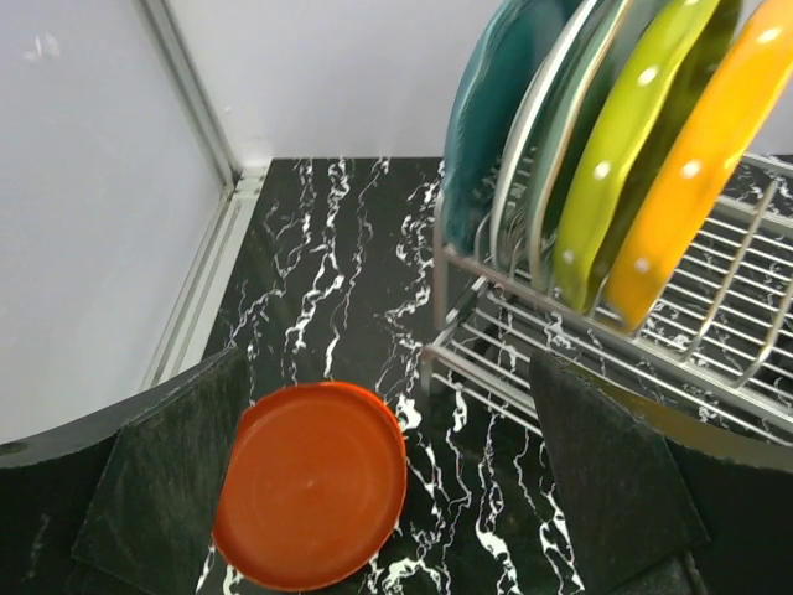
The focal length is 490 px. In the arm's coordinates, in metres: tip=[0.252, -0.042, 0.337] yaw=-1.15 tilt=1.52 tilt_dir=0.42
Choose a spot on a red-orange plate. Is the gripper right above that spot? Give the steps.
Red-orange plate: at (312, 498)
Spot straight below the gripper: (420, 560)
Gap right in the image ≈ -0.093 m
Gap up in the image ≈ 0.046 m
Image right, in the arm's axes = (cos(yaw), sin(yaw)) = (cos(-1.15), sin(-1.15)) = (0.408, -0.913)
Image up, in the arm's axes = (-sin(yaw), cos(yaw)) = (0.913, 0.408)
Move = gap right × image right + gap up × image up = -0.093 × (0.408, -0.913) + 0.046 × (0.913, 0.408) = (0.004, 0.104) m
Goal = tip + move = (0.252, -0.042) + (0.004, 0.104) = (0.256, 0.062) m
Distance to move = √(0.004² + 0.104²) = 0.104 m
Lined up (within 0.02 m)? 0.104 ≥ 0.02, so no
